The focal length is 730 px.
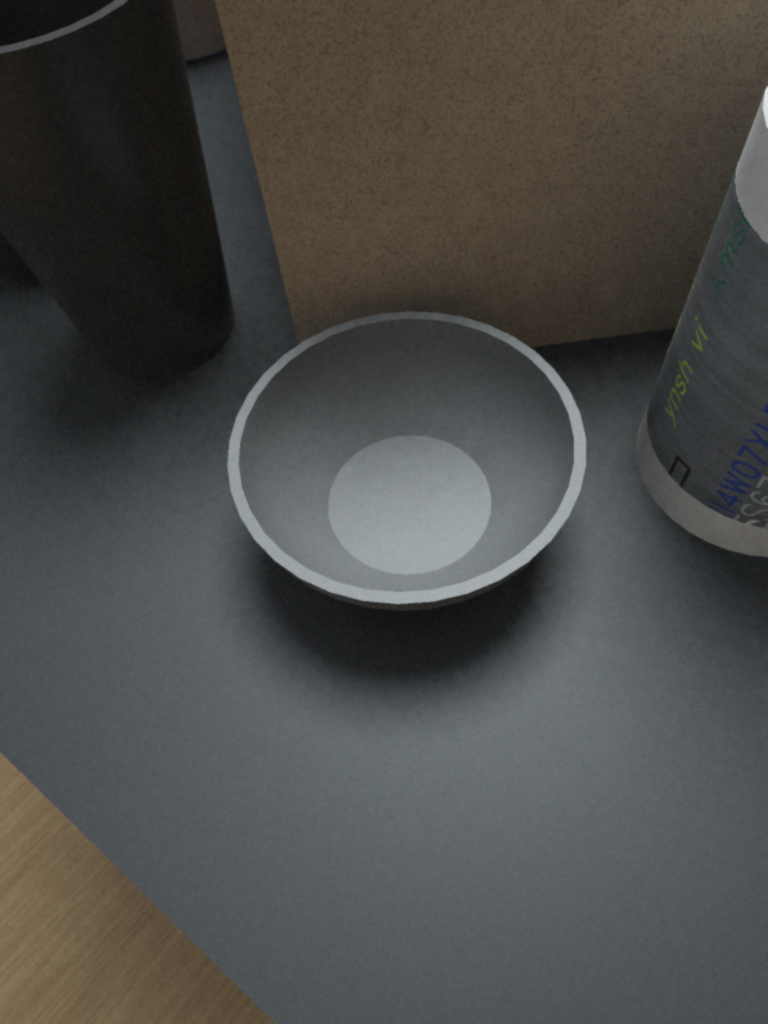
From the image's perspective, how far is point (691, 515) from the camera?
206mm

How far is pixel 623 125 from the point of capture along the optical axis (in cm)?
18.7

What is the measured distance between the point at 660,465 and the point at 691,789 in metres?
0.087

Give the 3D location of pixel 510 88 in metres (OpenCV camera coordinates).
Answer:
(0.031, -0.102, 0.175)

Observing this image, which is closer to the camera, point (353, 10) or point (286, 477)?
point (353, 10)

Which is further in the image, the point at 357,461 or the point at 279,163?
the point at 357,461

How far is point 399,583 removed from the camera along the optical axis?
0.202 m

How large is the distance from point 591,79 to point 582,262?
0.057 meters

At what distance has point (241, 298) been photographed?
0.907 ft

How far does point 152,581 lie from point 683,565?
0.508ft

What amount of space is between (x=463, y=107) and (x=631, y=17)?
0.041 metres

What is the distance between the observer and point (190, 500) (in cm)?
23.1

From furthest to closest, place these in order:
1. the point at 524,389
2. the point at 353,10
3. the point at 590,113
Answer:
the point at 524,389, the point at 590,113, the point at 353,10

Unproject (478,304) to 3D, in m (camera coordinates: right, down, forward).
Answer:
(0.030, -0.067, 0.234)

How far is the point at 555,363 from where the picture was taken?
249 mm

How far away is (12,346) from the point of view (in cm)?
27.2

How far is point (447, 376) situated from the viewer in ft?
0.739
